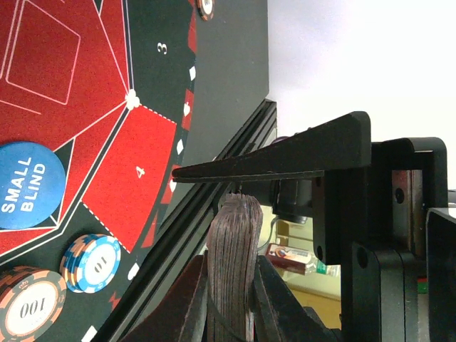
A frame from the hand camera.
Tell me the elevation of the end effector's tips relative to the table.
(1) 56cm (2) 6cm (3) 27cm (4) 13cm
(4) 13cm
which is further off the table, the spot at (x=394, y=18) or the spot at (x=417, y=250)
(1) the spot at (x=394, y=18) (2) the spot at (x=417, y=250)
(1) the spot at (x=394, y=18)
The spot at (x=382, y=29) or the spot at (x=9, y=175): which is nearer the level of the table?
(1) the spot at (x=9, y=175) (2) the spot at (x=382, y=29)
(1) the spot at (x=9, y=175)
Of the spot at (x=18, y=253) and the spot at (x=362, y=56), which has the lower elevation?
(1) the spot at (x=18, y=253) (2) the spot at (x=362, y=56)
(1) the spot at (x=18, y=253)
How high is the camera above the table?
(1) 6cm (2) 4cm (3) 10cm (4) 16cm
(4) 16cm
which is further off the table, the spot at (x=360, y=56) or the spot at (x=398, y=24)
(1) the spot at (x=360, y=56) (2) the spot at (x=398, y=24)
(2) the spot at (x=398, y=24)
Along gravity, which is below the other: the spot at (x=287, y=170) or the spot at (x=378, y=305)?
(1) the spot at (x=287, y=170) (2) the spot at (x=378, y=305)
(1) the spot at (x=287, y=170)
